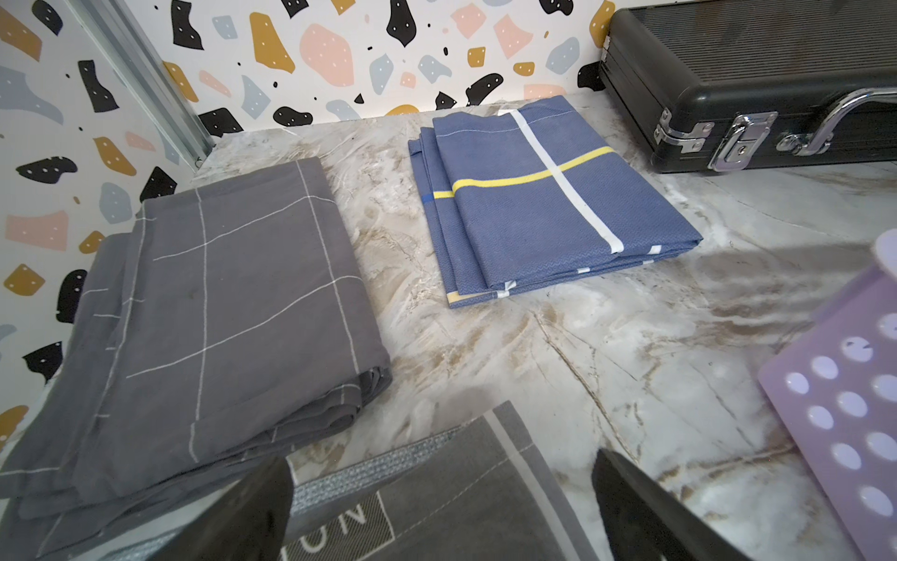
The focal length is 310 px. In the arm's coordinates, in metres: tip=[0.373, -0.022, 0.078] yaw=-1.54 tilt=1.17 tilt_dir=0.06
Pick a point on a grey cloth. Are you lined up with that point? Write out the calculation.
Grey cloth: pixel (225, 361)
Going straight down, the gripper lands at: (454, 492)
Gap right in the image ≈ -0.128 m
Gap up in the image ≈ 0.063 m
Image right, in the arm's axes = (cos(yaw), sin(yaw)) = (cos(-1.54), sin(-1.54)) = (0.031, -1.000)
Image up, in the arm's axes = (-sin(yaw), cos(yaw)) = (1.000, 0.031)
Move = gap right * image right + gap up * image up = -0.128 * (0.031, -1.000) + 0.063 * (1.000, 0.031) = (0.059, 0.130) m
New position = tip + move = (0.373, -0.022) + (0.059, 0.130) = (0.432, 0.108) m
Length of the move = sqrt(0.059^2 + 0.130^2) = 0.143 m
Lined up (within 0.02 m)? 0.143 >= 0.02, so no
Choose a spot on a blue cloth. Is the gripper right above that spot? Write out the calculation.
Blue cloth: pixel (543, 213)
Going straight down, the gripper lands at: (454, 492)
Gap right in the image ≈ 0.071 m
Gap up in the image ≈ 0.168 m
Image right, in the arm's axes = (cos(yaw), sin(yaw)) = (cos(-1.54), sin(-1.54)) = (0.031, -1.000)
Image up, in the arm's axes = (-sin(yaw), cos(yaw)) = (1.000, 0.031)
Move = gap right * image right + gap up * image up = 0.071 * (0.031, -1.000) + 0.168 * (1.000, 0.031) = (0.170, -0.066) m
New position = tip + move = (0.373, -0.022) + (0.170, -0.066) = (0.543, -0.088) m
Length of the move = sqrt(0.170^2 + (-0.066)^2) = 0.182 m
Lined up (within 0.02 m)? 0.182 >= 0.02, so no
